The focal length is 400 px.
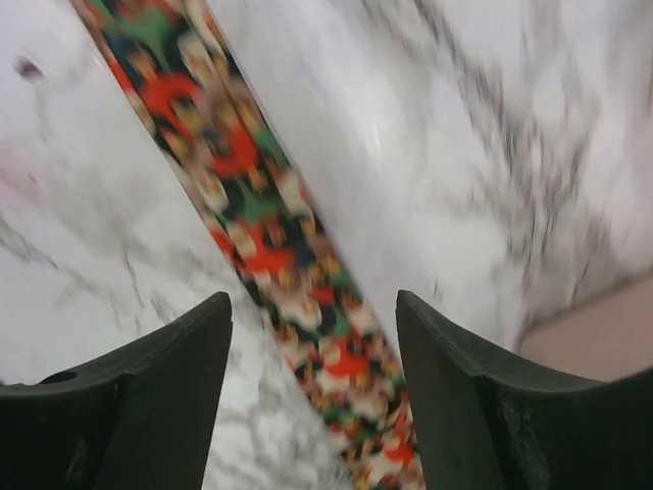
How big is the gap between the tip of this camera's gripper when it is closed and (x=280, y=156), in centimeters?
8.4

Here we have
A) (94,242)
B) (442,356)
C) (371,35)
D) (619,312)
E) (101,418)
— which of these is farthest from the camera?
(619,312)

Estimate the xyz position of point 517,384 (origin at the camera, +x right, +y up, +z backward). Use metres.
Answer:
(0.030, -0.022, -0.063)

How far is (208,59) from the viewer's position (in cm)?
17.8

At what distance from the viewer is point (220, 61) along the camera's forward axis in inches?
7.05

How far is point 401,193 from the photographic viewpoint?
0.700ft

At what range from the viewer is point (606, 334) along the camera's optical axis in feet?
0.73

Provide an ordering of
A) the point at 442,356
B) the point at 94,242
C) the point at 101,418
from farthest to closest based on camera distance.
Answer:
the point at 94,242, the point at 442,356, the point at 101,418

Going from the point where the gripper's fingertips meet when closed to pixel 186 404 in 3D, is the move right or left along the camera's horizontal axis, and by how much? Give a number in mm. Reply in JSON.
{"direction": "left", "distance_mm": 30}

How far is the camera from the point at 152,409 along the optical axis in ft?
0.27

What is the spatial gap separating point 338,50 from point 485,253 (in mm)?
138

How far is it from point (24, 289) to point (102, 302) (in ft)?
0.13

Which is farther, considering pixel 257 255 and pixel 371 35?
pixel 257 255

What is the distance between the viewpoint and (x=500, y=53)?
189mm

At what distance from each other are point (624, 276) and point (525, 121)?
0.416 feet

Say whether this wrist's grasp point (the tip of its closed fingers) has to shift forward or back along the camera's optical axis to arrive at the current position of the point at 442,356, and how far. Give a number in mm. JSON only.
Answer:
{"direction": "back", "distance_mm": 62}

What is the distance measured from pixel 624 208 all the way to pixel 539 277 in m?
0.06

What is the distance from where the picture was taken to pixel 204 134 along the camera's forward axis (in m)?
0.19

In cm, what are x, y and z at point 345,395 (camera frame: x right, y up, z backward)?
(1.0, -9.7, -26.1)

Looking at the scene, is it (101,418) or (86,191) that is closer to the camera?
(101,418)

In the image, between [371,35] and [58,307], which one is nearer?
[371,35]

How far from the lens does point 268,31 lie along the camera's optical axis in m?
0.18

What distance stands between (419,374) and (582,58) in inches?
7.13

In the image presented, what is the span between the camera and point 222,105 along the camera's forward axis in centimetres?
18.7

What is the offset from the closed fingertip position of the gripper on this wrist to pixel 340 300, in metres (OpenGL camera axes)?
(0.013, -0.012, -0.087)

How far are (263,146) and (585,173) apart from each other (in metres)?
0.17

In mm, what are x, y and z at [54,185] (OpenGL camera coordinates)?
(-135, 30, -195)
